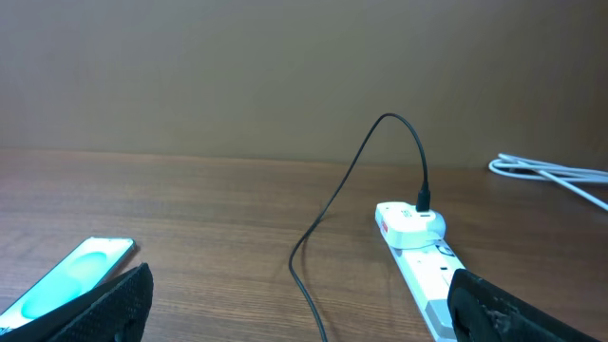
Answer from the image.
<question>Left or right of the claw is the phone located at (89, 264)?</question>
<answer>left</answer>
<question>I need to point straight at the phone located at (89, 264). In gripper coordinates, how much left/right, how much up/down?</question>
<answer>9.8 in left / 7.0 in down</answer>
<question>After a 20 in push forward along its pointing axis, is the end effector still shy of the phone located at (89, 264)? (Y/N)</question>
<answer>N</answer>
